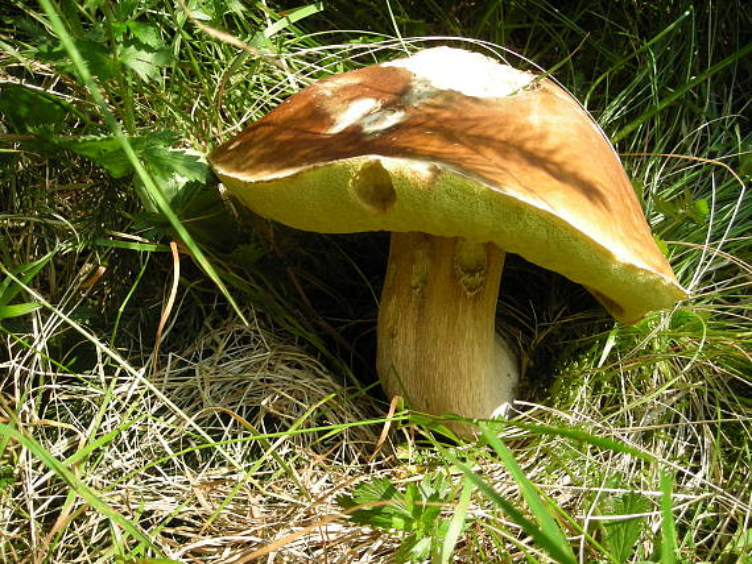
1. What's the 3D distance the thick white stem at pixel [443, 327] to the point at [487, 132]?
8.4 cm
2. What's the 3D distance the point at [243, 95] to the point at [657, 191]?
17.3 cm
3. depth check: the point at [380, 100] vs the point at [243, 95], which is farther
The point at [243, 95]
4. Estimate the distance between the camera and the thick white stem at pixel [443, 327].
36.3 cm
